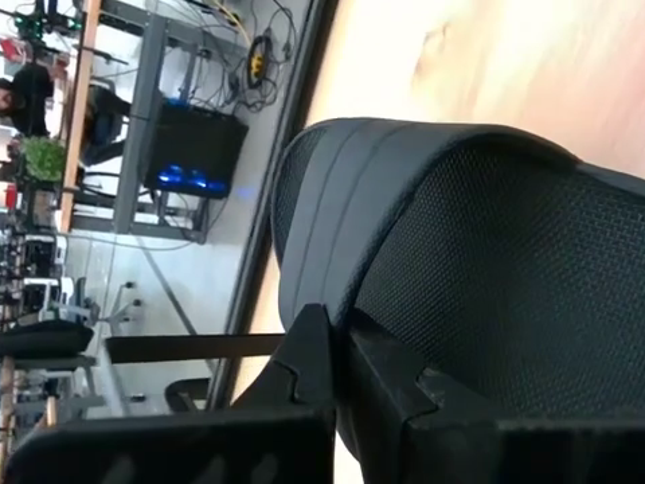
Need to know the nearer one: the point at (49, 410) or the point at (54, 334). The point at (49, 410) is closest.
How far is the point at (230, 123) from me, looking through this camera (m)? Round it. Its depth is about 2.4 metres.
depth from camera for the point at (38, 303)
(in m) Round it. The point at (38, 303) sits about 3.6 metres away.
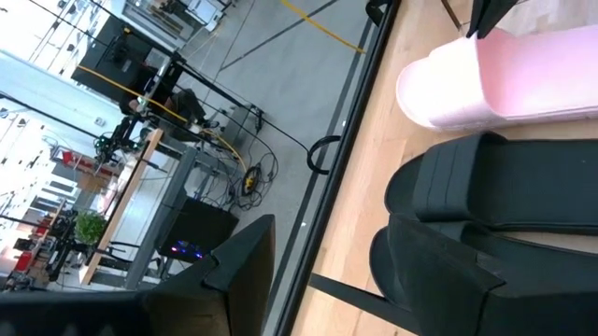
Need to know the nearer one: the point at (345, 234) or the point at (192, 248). The point at (345, 234) is closest.
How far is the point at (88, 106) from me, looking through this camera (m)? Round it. Its depth is about 3.5 metres.
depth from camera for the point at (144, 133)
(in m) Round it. The point at (144, 133) sits about 2.6 metres away.
